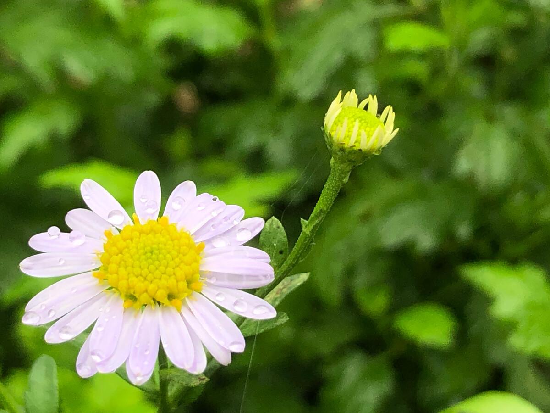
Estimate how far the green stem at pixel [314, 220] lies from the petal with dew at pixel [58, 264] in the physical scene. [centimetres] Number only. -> 2.6
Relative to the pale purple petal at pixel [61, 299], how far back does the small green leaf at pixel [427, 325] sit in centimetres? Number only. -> 7.3
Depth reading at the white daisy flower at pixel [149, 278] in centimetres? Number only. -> 8.3
